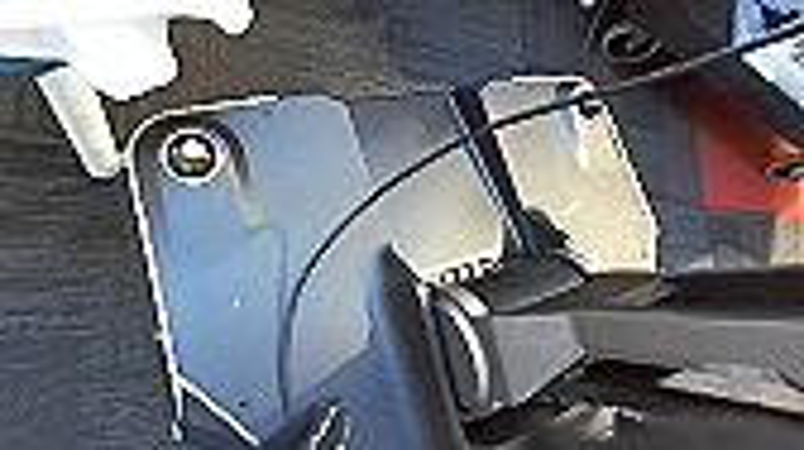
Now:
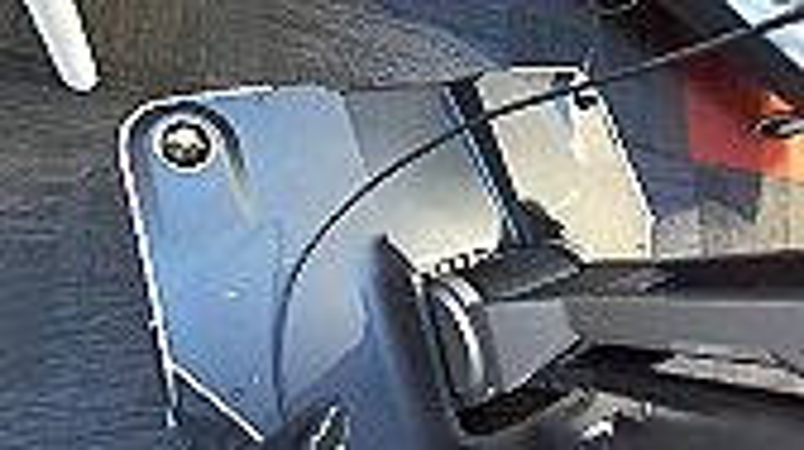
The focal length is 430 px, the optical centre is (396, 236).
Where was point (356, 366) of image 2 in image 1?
[361, 376]
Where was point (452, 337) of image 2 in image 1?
[457, 347]
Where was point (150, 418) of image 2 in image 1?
[154, 426]
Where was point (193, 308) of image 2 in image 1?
[199, 318]
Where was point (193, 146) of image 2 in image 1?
[199, 156]
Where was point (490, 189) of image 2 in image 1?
[495, 198]
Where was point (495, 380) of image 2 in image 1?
[501, 394]
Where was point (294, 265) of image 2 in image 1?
[299, 278]
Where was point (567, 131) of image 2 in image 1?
[571, 141]
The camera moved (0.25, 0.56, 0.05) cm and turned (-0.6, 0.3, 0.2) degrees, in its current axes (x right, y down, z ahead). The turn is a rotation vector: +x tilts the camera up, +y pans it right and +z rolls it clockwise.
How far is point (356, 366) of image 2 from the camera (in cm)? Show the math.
Same point in image 1: (361, 376)
Lens distortion: small
With the camera's turn undone = (361, 376) rotated by (0.6, -0.3, -0.2) degrees = (359, 371)
Parallax in y = 371 - 366 = 5 px, too small to triangulate
Depth: about 42.3 cm
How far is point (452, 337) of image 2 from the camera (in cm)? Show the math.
Same point in image 1: (457, 347)
Lens distortion: small
With the camera's turn undone = (457, 347) rotated by (0.6, -0.3, -0.2) degrees = (455, 342)
Parallax in y = 342 - 337 = 5 px, too small to triangulate
Depth: about 40.1 cm
